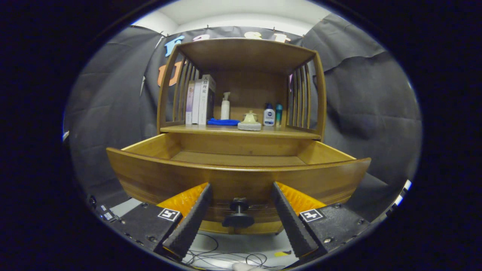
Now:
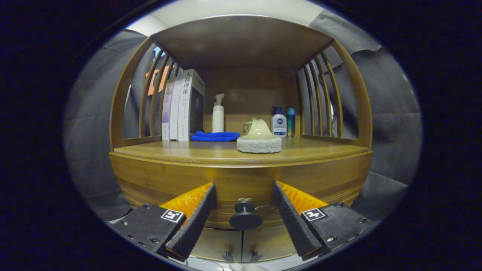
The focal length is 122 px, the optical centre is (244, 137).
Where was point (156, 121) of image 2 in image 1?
[182, 110]
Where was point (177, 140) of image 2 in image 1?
[197, 123]
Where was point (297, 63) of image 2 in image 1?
[287, 70]
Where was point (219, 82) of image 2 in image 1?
[226, 82]
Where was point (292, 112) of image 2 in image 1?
[280, 107]
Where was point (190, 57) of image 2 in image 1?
[205, 62]
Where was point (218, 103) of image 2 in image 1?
[225, 98]
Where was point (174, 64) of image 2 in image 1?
[193, 68]
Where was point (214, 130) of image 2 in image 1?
[222, 118]
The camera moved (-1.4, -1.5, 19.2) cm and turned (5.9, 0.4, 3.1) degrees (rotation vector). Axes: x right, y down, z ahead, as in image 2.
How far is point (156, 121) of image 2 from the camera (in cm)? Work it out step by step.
Match in image 1: (182, 110)
Lens distortion: too large to triangulate
Depth by eye ~ 30.7 cm
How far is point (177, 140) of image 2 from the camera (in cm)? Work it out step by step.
Match in image 1: (197, 123)
Lens distortion: too large to triangulate
Depth by eye ~ 33.1 cm
